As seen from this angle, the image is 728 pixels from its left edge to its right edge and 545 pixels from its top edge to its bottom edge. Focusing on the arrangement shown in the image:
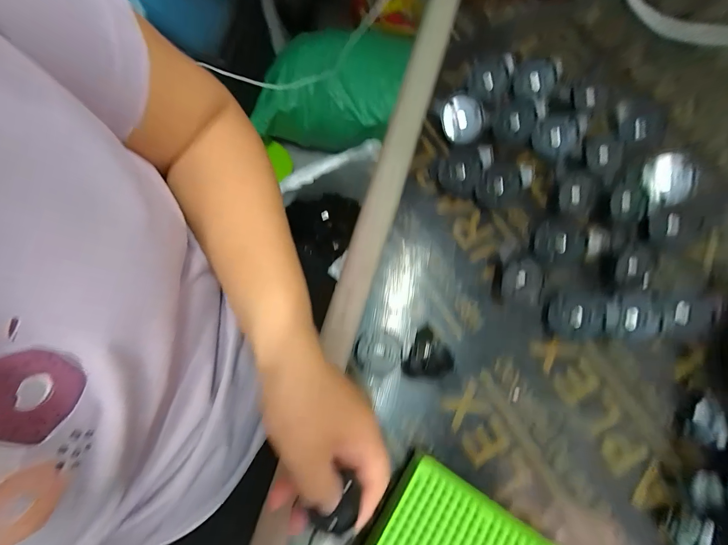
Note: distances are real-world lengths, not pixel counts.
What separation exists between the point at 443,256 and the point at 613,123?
0.234 metres

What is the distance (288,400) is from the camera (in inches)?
8.01

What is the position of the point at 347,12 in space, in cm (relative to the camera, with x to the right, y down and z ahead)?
(-5.9, -90.8, 110.2)

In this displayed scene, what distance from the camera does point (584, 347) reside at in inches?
11.04

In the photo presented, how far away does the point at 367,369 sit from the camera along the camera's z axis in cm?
27.5

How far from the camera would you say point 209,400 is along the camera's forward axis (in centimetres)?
26.3

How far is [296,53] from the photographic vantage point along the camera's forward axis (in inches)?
43.78

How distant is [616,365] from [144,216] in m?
0.387

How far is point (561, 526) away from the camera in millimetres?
247

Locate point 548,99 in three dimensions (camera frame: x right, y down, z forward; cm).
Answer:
(19.5, -18.4, 33.5)

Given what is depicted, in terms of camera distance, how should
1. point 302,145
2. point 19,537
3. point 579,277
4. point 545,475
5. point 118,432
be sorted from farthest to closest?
point 302,145 → point 579,277 → point 545,475 → point 118,432 → point 19,537

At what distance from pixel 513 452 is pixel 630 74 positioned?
0.428 meters

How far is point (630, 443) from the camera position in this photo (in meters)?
0.265

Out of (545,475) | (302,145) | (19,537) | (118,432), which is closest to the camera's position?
(19,537)

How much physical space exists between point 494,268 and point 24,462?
0.337 metres

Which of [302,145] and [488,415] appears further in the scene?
[302,145]

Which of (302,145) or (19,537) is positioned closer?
(19,537)

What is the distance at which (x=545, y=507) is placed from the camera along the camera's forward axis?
252 mm

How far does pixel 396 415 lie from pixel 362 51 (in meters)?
1.179

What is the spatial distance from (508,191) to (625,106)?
0.550ft

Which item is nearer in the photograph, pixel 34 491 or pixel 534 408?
pixel 34 491

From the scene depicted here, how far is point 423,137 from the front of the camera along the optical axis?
1.139 feet

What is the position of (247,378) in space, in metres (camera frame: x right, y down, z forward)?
(-0.108, 0.098, 0.292)
